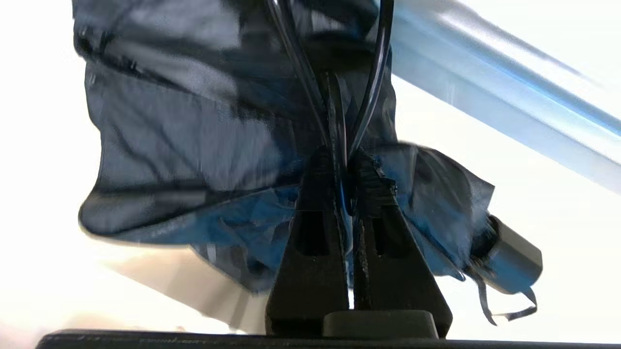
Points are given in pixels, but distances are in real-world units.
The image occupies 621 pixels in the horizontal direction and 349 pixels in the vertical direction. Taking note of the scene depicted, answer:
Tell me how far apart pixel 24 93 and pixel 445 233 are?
26.4 centimetres

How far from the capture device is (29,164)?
19.9 centimetres

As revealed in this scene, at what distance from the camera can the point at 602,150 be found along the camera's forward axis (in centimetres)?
18.7

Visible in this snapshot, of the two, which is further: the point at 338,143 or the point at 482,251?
the point at 482,251

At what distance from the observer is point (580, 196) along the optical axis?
0.200 m

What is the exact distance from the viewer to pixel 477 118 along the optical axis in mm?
187

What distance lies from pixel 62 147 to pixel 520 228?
306 millimetres

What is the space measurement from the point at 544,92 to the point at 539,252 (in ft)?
0.313

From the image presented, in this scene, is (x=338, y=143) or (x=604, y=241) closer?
(x=338, y=143)

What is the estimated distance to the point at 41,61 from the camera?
0.618 ft

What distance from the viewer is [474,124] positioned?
0.621 feet

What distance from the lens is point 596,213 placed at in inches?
7.97

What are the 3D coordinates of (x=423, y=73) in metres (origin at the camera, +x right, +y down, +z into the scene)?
(0.065, -0.060, 0.180)

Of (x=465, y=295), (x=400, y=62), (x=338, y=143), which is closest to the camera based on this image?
(x=338, y=143)

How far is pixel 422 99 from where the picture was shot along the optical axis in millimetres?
186

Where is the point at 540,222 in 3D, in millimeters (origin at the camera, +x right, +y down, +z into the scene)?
(154, 31, 208)

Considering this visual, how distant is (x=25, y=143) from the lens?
0.645 ft

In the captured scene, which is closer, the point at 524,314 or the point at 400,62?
the point at 400,62

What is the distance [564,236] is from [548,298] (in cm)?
5.2

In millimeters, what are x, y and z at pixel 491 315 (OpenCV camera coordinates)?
(137, 105, 235)

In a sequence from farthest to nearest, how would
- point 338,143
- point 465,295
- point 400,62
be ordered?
point 465,295, point 400,62, point 338,143

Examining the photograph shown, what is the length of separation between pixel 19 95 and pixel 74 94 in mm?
35
